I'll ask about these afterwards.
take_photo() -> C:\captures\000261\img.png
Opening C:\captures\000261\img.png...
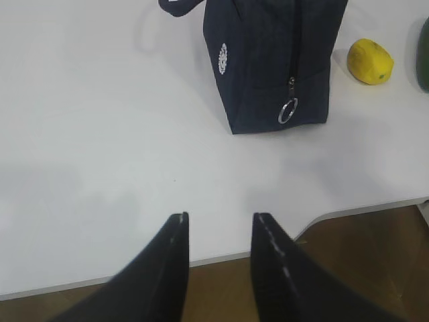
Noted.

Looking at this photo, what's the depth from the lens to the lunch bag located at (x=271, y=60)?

31.0 cm

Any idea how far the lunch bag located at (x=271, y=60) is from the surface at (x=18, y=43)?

41.1 cm

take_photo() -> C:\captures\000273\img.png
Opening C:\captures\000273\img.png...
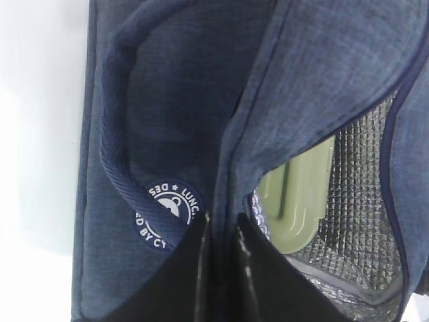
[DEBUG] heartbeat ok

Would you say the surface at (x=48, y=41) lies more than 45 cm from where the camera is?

no

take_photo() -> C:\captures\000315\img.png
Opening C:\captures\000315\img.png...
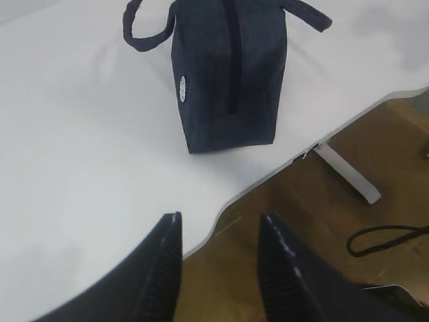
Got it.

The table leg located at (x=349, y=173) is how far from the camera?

112.2 cm

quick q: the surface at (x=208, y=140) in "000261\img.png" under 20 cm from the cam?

no

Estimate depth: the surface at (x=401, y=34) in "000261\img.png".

51.0 cm

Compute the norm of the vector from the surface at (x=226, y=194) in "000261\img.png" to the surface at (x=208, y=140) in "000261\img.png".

7.5 cm

